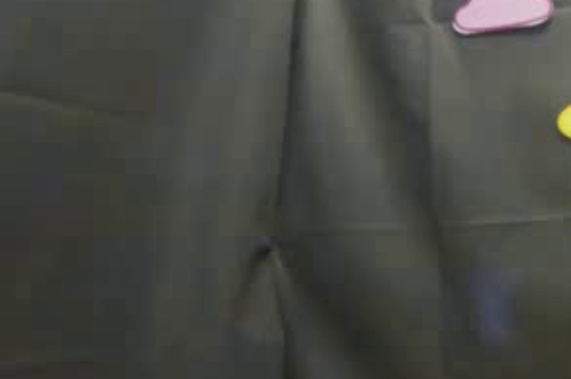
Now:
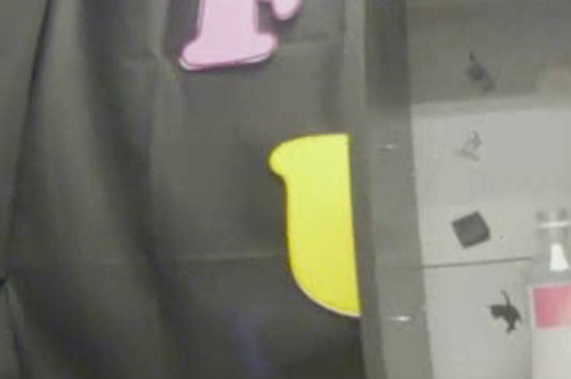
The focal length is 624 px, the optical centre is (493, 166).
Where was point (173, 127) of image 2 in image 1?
[451, 92]
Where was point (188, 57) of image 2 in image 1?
[461, 22]
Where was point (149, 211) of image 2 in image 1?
[433, 176]
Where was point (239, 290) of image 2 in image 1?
[525, 254]
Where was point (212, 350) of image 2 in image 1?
[497, 314]
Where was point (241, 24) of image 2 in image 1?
out of view
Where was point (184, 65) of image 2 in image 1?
[458, 30]
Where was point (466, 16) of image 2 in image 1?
out of view
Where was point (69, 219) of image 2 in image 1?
[342, 185]
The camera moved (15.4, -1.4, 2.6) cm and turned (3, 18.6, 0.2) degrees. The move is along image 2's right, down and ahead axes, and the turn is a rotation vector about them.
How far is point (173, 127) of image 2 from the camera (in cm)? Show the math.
Match in image 1: (451, 92)
Lens distortion: too large to triangulate
Depth ≈ 103.4 cm
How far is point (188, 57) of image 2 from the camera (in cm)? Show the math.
Match in image 1: (461, 22)
Lens distortion: too large to triangulate
Depth ≈ 108.6 cm
